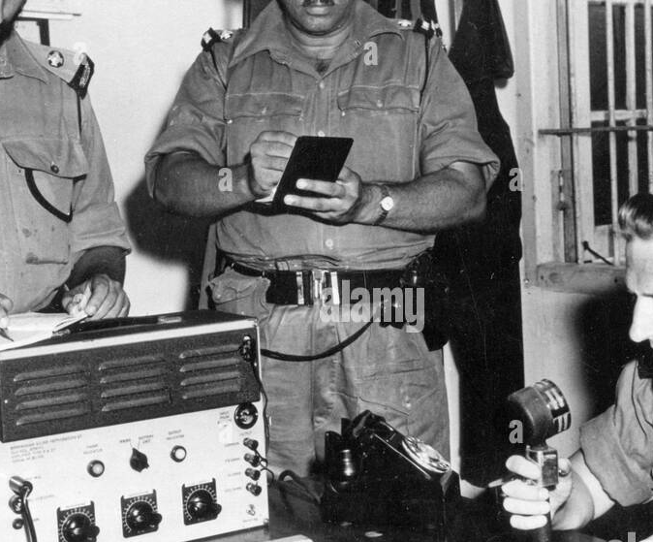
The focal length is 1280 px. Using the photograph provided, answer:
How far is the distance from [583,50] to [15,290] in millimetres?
2519

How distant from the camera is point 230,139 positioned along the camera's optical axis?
3.22 metres

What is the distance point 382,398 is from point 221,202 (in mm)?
603

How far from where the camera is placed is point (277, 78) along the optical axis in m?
3.23

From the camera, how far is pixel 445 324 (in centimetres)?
325

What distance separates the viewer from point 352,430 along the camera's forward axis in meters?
2.17

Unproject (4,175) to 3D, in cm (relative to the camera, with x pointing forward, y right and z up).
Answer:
(258, -64, 19)

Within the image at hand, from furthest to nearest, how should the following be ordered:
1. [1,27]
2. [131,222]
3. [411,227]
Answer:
[131,222] > [411,227] > [1,27]

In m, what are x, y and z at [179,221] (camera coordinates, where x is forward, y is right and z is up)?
(4.25, -0.48, 0.16)

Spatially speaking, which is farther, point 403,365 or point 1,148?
point 403,365

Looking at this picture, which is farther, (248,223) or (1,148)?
(248,223)

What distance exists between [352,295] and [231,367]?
1009 millimetres

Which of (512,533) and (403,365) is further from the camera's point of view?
(403,365)

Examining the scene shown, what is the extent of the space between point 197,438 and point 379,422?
1.02 feet

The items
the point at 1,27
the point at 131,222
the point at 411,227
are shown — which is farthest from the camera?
the point at 131,222

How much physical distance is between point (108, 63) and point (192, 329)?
87.1 inches

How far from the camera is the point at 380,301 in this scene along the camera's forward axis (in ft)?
10.1

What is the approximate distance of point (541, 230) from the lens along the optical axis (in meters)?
4.50

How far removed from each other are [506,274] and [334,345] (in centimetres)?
130

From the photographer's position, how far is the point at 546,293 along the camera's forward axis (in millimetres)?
4433

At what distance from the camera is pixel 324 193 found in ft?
9.15

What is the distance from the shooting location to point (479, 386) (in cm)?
428

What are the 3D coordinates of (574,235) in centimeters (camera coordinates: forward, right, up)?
(446, 86, 13)
